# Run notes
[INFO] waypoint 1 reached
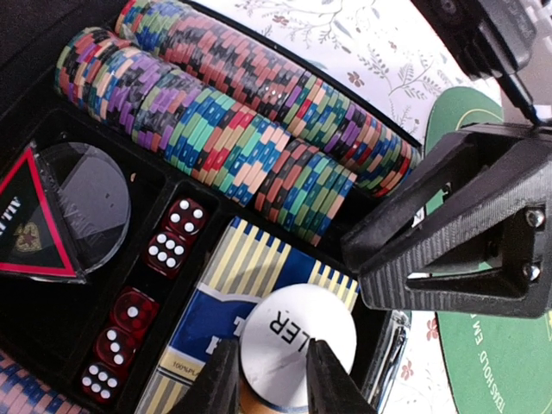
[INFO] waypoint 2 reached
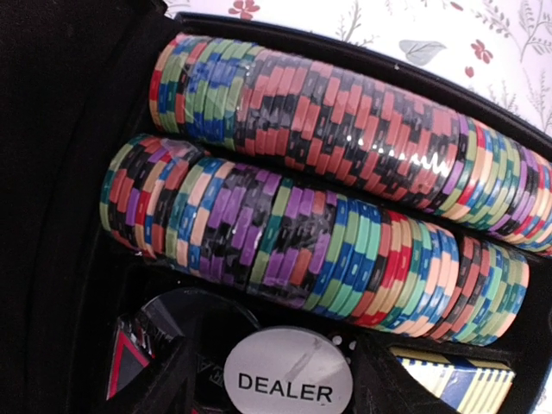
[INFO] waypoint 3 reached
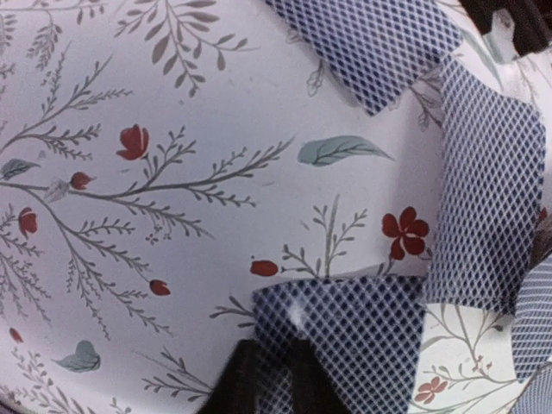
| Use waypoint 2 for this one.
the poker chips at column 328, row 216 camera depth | 8 centimeters |
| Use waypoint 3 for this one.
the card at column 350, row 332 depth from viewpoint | 9 centimeters |
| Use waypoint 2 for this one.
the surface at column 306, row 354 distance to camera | 9 centimeters |
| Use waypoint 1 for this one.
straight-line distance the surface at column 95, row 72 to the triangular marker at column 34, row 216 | 6 centimeters |
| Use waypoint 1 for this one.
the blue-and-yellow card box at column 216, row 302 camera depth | 10 centimeters |
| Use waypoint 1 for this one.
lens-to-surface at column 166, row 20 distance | 12 centimeters |
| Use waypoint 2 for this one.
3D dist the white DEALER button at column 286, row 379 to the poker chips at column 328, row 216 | 6 centimeters |
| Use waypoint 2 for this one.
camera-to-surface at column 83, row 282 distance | 8 centimeters |
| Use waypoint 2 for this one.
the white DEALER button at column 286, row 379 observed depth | 9 centimeters |
